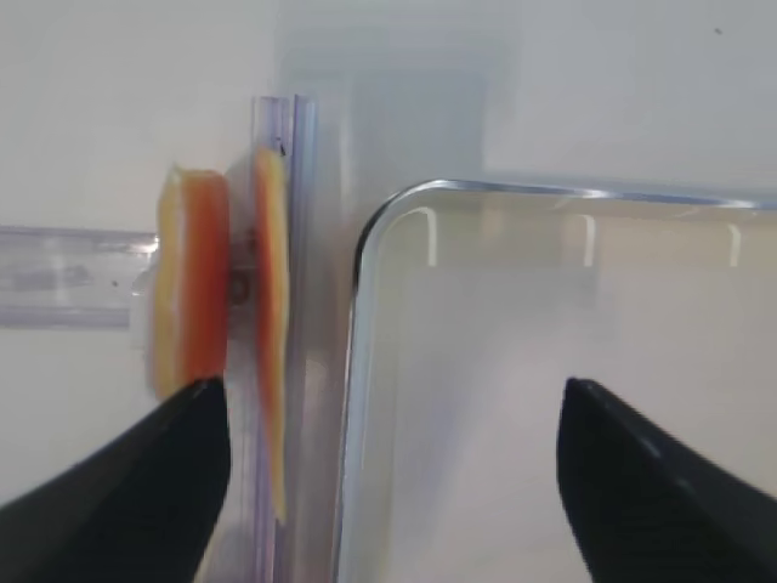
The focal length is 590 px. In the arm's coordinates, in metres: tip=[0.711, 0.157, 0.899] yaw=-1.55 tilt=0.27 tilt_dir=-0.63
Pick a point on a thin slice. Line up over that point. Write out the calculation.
Thin slice: at (273, 352)
Spot straight below the gripper: (343, 291)
Offset right in the picture ≈ -0.025 m
Offset up in the picture ≈ 0.005 m (measured in the arm's xy plane; from this camera angle, the point appears below the landing spot)
Picture right, in the arm's axes = (cos(yaw), sin(yaw)) = (cos(-1.55), sin(-1.55)) = (0.021, -1.000)
Picture up, in the arm's axes = (-sin(yaw), cos(yaw)) = (1.000, 0.021)
Move = offset right · picture right + offset up · picture up = -0.025 · (0.021, -1.000) + 0.005 · (1.000, 0.021) = (0.004, 0.025) m
Goal = tip + move = (0.711, 0.157) + (0.004, 0.025) = (0.715, 0.182) m
Length of the move = √(0.004² + 0.025²) = 0.025 m
Lined up before moving (within 0.02 m)? 0.025 ≥ 0.02, so no
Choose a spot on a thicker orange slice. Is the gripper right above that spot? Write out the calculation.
Thicker orange slice: at (192, 286)
Spot straight below the gripper: (343, 291)
Offset right in the picture ≈ -0.043 m
Offset up in the picture ≈ 0.021 m
Picture right, in the arm's axes = (cos(yaw), sin(yaw)) = (cos(-1.55), sin(-1.55)) = (0.021, -1.000)
Picture up, in the arm's axes = (-sin(yaw), cos(yaw)) = (1.000, 0.021)
Move = offset right · picture right + offset up · picture up = -0.043 · (0.021, -1.000) + 0.021 · (1.000, 0.021) = (0.020, 0.043) m
Goal = tip + move = (0.711, 0.157) + (0.020, 0.043) = (0.731, 0.200) m
Length of the move = √(0.020² + 0.043²) = 0.047 m
Lined up (within 0.02 m)? 0.047 ≥ 0.02, so no
